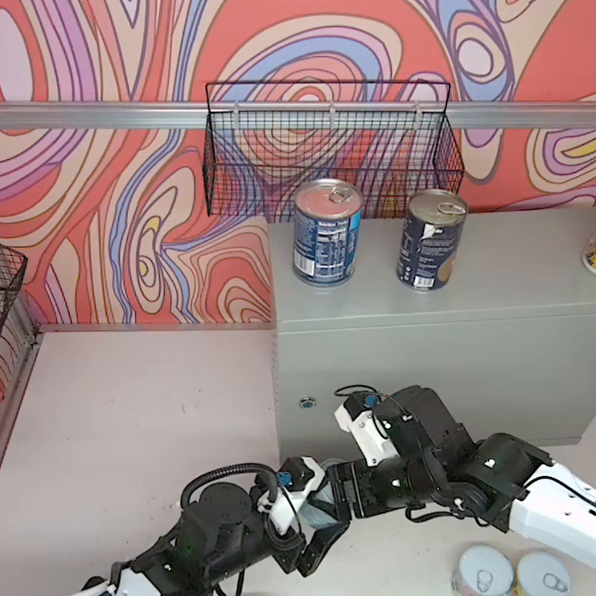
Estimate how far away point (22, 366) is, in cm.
122.6
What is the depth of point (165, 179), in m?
1.035
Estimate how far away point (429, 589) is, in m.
0.883
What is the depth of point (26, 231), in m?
1.097
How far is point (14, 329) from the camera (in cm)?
122.8
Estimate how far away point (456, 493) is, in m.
0.555
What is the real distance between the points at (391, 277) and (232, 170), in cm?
39.7
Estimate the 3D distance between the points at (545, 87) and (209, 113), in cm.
53.2
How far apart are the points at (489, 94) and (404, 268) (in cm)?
38.7
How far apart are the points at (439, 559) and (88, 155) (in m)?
0.877
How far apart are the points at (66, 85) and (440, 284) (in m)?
0.647
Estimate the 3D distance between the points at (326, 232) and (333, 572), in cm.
50.7
